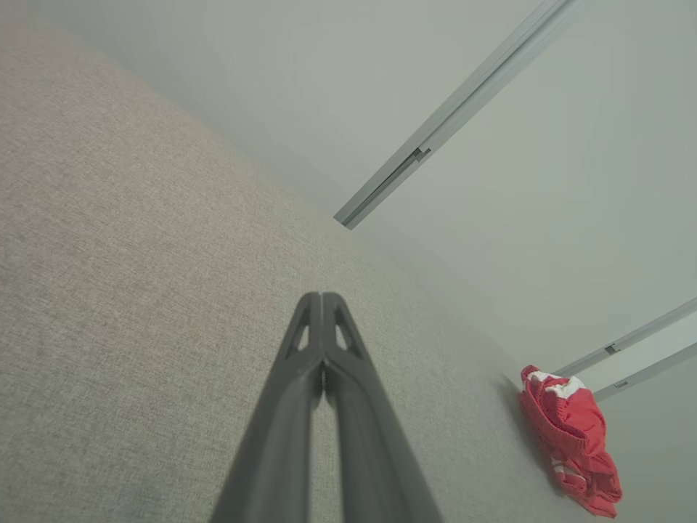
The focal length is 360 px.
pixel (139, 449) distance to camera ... 16 centimetres
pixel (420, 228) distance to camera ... 90 centimetres
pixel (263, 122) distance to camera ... 71 centimetres
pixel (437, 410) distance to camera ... 36 centimetres
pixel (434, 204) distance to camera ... 86 centimetres
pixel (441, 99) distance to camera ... 72 centimetres
